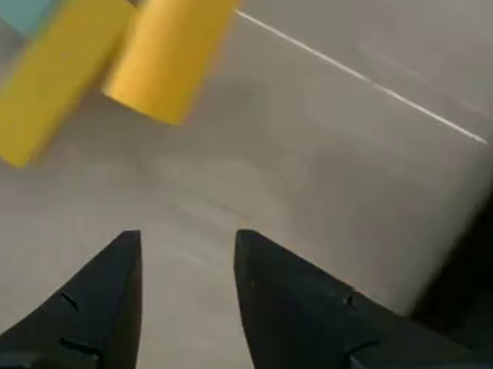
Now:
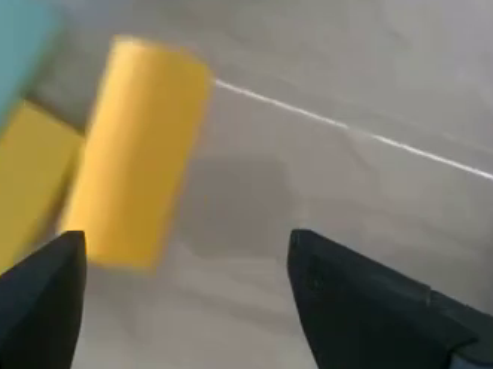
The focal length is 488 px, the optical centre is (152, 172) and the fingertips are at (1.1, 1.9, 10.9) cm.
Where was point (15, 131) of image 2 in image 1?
out of view
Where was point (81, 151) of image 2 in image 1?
[132, 19]
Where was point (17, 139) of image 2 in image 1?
[81, 2]
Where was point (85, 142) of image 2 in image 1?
[139, 11]
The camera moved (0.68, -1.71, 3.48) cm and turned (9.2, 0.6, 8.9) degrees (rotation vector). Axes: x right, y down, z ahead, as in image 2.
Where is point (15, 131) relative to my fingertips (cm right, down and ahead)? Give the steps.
Same point in image 1: out of view, so can't triangulate
Depth by eye ≈ 13.8 cm
Right of the camera = (x − centre x) × depth / focal length = (15 − 152) × 13.8 / 488 = -3.9 cm
Down from the camera = (y − centre y) × depth / focal length = (131 − 172) × 13.8 / 488 = -1.2 cm
From the fingertips = (right, down, depth) − fingertips = (-3.9, -1.2, 13.8) − (1.1, 1.9, 10.9) = (-5.0, -3.1, 2.9) cm
Between the fingers? no
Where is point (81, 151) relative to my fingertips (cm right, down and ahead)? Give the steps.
Same point in image 1: (132, 19)
Lens distortion: small
Corrected for the turn = (132, 19) rotated by (-9.2, -0.6, -8.9) degrees = (111, 106)
Parallax in y = 106 − 151 = -45 px
Pixels from centre = 106 − 172 = -66 px
Depth = (focal length × move down − pixels from centre × move ahead) / parallax = (488 × (-1.71) − (-66) × 3.48) / (-45) = (-834.48 − (-229.68)) / (-45) = -604.8 / (-45) = 13.4 cm
Right of the camera = (x − centre x) × depth / focal length = (81 − 152) × 13.4 / 488 = -1.9 cm
Down from the camera = (y − centre y) × depth / focal length = (151 − 172) × 13.4 / 488 = -0.6 cm
From the fingertips = (right, down, depth) − fingertips = (-1.9, -0.6, 13.4) − (1.1, 1.9, 10.9) = (-3.0, -2.5, 2.5) cm
Between the fingers? no
